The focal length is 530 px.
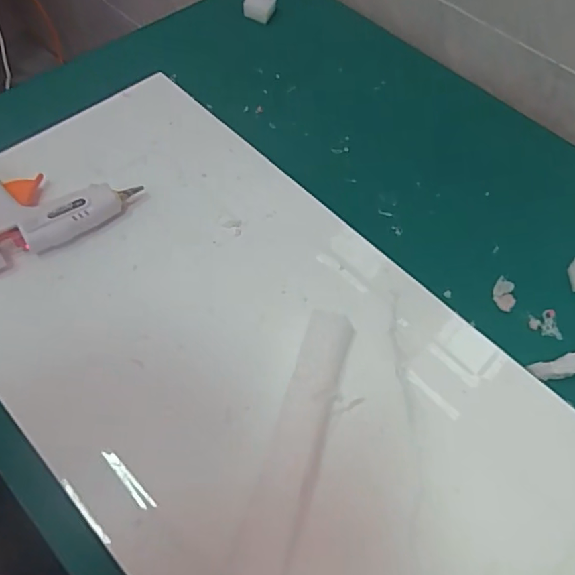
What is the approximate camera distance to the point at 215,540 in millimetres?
357

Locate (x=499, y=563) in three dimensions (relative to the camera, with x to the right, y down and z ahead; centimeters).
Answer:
(14.0, 17.9, 35.6)

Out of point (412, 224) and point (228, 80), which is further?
point (228, 80)

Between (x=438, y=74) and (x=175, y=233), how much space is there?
1.222 ft

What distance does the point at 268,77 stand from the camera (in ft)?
1.94

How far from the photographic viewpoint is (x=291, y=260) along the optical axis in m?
0.46

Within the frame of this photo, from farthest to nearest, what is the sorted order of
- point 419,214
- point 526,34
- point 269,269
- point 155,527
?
point 526,34
point 419,214
point 269,269
point 155,527

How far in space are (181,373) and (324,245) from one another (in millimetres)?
163

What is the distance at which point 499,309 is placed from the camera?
454 millimetres

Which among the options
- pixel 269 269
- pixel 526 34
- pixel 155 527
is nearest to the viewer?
pixel 155 527

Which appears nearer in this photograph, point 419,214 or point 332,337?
point 332,337

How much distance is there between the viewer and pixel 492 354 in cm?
42.7

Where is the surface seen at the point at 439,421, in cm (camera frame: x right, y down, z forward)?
(11.4, 9.8, 39.8)

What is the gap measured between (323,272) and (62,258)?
0.22 metres

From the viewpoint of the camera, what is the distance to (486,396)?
1.345 feet

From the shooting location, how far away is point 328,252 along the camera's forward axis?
467mm

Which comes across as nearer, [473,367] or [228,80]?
[473,367]

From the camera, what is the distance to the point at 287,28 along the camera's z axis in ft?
2.13

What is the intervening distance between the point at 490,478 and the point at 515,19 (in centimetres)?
51.1

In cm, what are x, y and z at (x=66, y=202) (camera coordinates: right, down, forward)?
(-18.4, -7.3, 44.7)

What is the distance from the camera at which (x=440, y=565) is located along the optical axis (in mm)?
354

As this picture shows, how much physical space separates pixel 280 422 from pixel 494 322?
20.3 cm

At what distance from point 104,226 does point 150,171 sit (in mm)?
75
